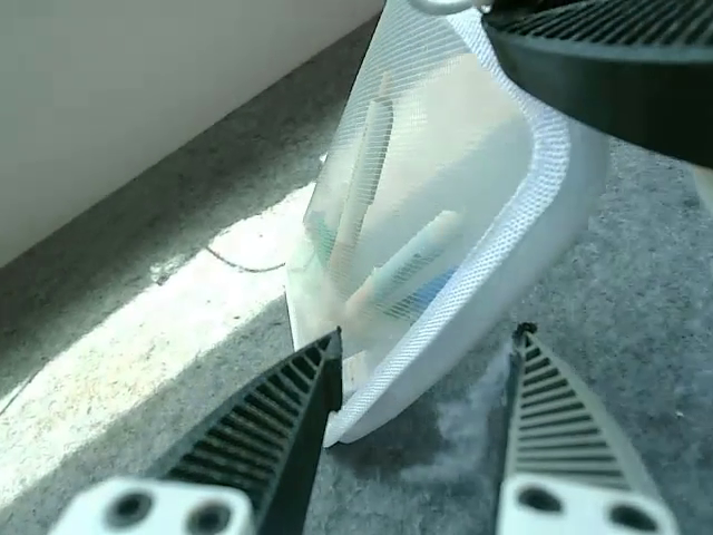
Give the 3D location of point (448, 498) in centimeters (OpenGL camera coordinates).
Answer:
(4.4, -10.9, -23.9)

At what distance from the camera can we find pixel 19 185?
401 millimetres

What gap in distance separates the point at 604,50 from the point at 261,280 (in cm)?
29.0

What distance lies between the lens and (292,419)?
0.326ft

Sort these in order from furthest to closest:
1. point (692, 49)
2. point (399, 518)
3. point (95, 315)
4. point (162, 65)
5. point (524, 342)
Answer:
point (162, 65) → point (95, 315) → point (399, 518) → point (524, 342) → point (692, 49)

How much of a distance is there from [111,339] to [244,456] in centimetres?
29.9

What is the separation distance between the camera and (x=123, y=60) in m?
0.402

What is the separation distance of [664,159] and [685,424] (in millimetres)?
179

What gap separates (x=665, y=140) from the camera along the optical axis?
80mm

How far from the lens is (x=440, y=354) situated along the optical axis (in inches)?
6.04

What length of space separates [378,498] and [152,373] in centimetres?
16.7

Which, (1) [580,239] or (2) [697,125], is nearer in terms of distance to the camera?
(2) [697,125]

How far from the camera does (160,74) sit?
1.402ft

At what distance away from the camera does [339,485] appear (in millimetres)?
254

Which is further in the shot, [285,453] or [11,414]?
[11,414]

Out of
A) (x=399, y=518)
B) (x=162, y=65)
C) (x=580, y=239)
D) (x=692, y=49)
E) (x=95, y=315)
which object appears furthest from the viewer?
(x=162, y=65)

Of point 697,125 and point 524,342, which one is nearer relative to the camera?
point 697,125

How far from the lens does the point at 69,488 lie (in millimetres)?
289

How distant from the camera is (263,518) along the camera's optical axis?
7.7 centimetres

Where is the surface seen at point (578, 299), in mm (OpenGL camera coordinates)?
(125, -18, -284)

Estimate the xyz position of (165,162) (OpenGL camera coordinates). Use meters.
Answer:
(-0.174, 0.097, -0.461)

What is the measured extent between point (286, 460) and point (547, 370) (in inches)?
2.19

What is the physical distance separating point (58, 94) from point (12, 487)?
0.279 m
